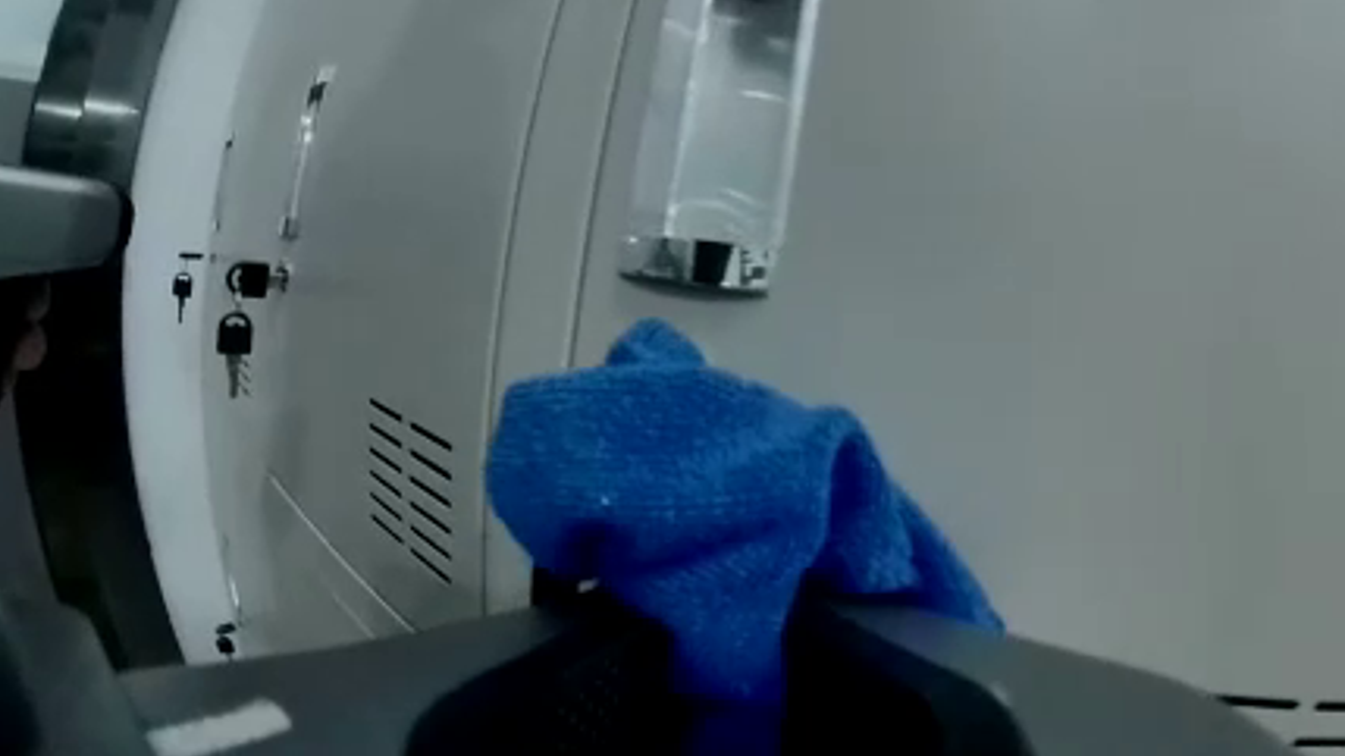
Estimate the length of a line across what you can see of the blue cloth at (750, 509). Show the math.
Real span ≈ 5.2 cm
Edge pixels: (625, 602), (860, 429)
Apparent span = sqrt((860 - 625)^2 + (602 - 429)^2) = 292 px
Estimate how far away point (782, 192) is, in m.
0.101
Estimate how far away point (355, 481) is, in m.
0.187
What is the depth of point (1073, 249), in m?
0.077
